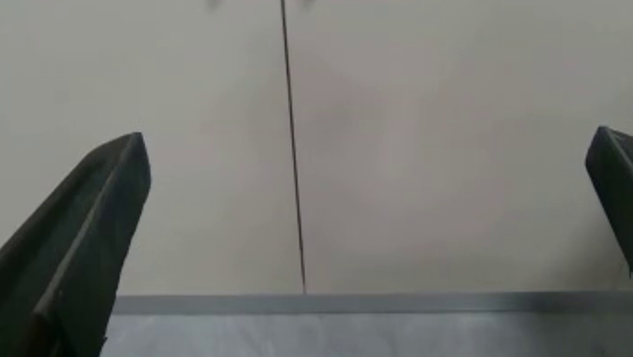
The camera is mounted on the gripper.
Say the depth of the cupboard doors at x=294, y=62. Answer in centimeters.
About 57.2 cm
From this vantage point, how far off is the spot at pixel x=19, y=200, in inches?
About 27.2 in
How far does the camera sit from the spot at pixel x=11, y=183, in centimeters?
About 67.6 cm
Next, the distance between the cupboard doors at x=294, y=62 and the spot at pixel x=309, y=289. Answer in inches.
About 13.5 in
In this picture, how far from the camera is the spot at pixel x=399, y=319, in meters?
About 0.888 m
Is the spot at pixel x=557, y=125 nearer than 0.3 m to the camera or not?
No
